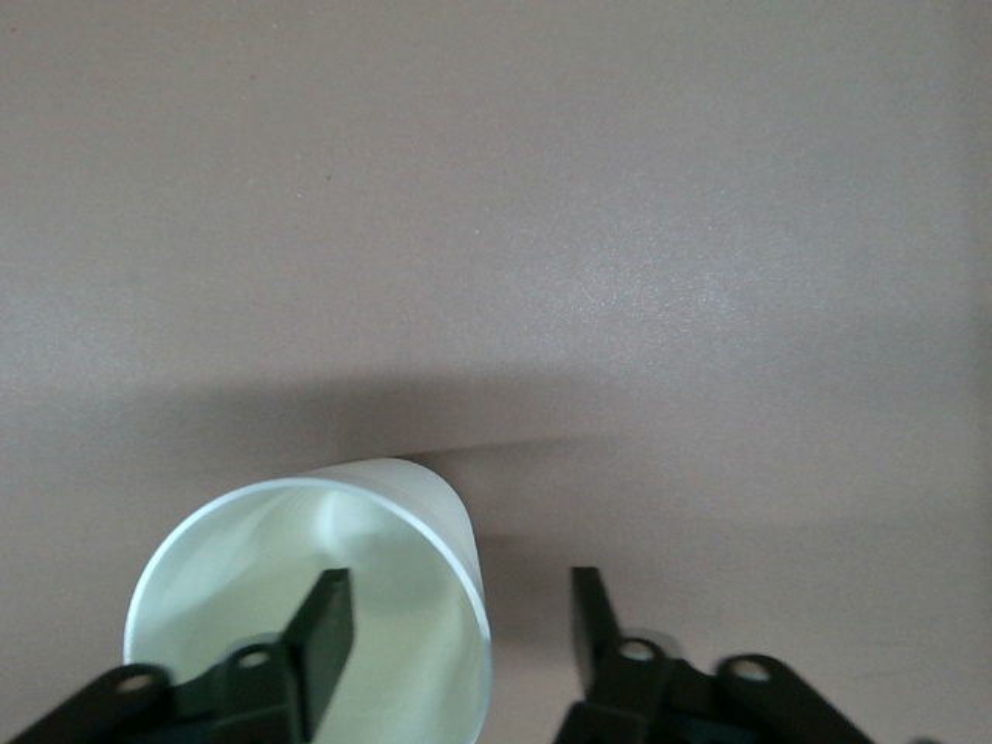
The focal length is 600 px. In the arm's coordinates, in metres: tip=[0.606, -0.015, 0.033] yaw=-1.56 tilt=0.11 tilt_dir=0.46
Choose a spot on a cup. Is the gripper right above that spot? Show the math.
Cup: at (231, 589)
Where the gripper would land: (471, 550)
Gap right in the picture ≈ -0.061 m
Gap up in the picture ≈ 0.003 m
Picture right, in the arm's axes = (cos(yaw), sin(yaw)) = (cos(-1.56), sin(-1.56)) = (0.011, -1.000)
Picture up, in the arm's axes = (-sin(yaw), cos(yaw)) = (1.000, 0.011)
Move = gap right × picture right + gap up × picture up = -0.061 × (0.011, -1.000) + 0.003 × (1.000, 0.011) = (0.002, 0.061) m
Target = tip + move = (0.606, -0.015) + (0.002, 0.061) = (0.608, 0.046) m
Length of the move = √(0.002² + 0.061²) = 0.061 m
Lined up (within 0.02 m)? 0.061 ≥ 0.02, so no
